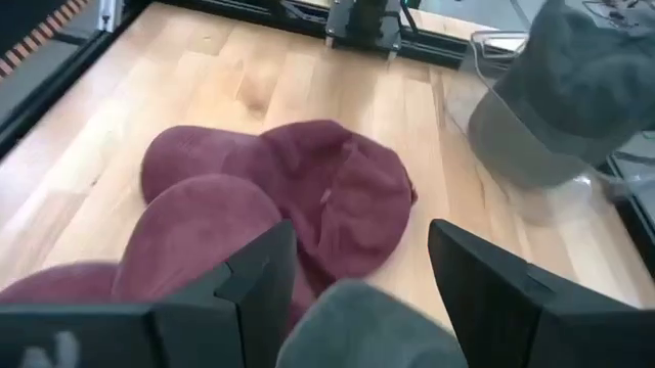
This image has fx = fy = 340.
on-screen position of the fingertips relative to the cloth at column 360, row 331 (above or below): above
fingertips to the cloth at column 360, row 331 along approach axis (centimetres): 9.1
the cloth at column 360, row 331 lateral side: right
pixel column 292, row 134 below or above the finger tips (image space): above
